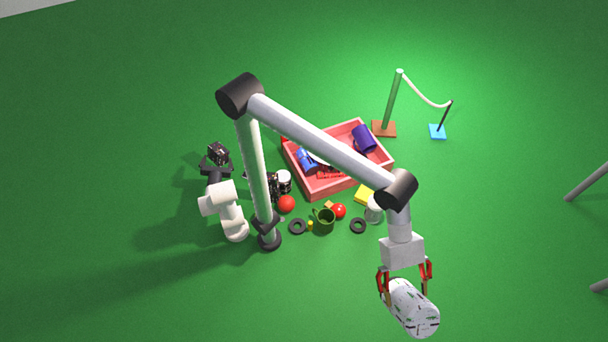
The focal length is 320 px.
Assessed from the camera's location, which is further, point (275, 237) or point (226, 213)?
point (275, 237)

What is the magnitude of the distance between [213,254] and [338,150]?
76.9 centimetres

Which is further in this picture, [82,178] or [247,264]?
[82,178]

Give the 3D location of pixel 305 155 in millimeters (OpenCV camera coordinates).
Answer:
(4, -69, 1391)

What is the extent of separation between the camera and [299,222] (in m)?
1.27

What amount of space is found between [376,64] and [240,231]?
4.280 feet

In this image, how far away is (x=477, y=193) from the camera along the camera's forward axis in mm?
1367

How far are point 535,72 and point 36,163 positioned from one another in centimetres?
267.1

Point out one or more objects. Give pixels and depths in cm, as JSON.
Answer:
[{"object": "can", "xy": [307, 162], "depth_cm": 137.3}, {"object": "jar", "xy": [284, 181], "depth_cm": 129.3}, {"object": "sponge", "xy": [363, 195], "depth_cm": 131.7}]

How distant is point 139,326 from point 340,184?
88.0 cm

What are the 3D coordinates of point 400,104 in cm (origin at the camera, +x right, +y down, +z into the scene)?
(51.7, -35.8, 170.8)

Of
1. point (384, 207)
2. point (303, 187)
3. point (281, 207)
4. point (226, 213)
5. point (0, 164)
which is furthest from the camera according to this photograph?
point (0, 164)

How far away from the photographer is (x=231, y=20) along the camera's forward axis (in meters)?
2.23

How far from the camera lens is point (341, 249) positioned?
1218 mm

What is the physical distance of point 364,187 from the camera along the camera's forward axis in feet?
4.40

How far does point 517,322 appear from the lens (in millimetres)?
1062

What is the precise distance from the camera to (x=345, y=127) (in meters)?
1.54

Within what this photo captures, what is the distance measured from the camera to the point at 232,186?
1.04 meters
